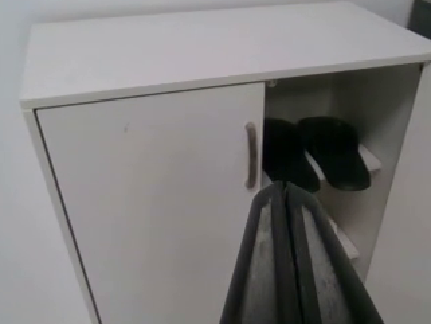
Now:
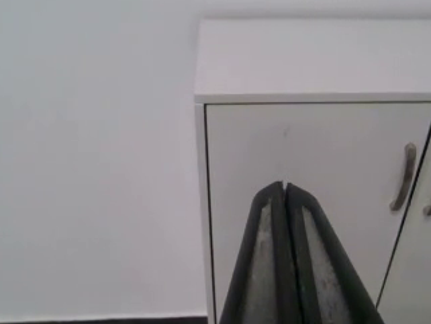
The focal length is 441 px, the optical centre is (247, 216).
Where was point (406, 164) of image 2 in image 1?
[249, 143]
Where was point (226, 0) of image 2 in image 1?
[57, 4]
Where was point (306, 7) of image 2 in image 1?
[142, 5]
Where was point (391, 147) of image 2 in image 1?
[231, 129]
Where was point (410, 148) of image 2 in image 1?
[250, 127]
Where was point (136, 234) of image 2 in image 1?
[13, 258]
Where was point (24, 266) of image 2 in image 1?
out of view
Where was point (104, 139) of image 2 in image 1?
out of view
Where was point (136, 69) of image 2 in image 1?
out of view
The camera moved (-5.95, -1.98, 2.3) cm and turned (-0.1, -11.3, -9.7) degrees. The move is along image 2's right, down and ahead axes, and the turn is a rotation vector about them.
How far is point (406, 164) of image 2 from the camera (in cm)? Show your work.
Match in image 1: (249, 143)
Lens distortion: small
Corrected for the turn = (249, 143) rotated by (0.1, 11.3, 9.7) degrees = (350, 149)
Shift in x = 350 - 406 = -56 px
Pixels from centre = 350 - 247 = 103 px
Depth = (focal length * move right - pixels from centre * move ahead) / shift = (441 * (-5.95) - 103 * 2.3) / (-56) = (-2623.95 - 236.9) / (-56) = -2860.85 / (-56) = 51.1 cm
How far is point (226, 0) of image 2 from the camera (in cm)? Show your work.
Match in image 1: (57, 4)
Lens distortion: small
Corrected for the turn = (57, 4) rotated by (0.1, 11.3, 9.7) degrees = (188, -6)
Shift in x = 188 - 226 = -38 px
Pixels from centre = 188 - 247 = -59 px
Depth = (focal length * move right - pixels from centre * move ahead) / shift = (441 * (-5.95) - (-59) * 2.3) / (-38) = (-2623.95 - (-135.7)) / (-38) = -2488.25 / (-38) = 65.5 cm
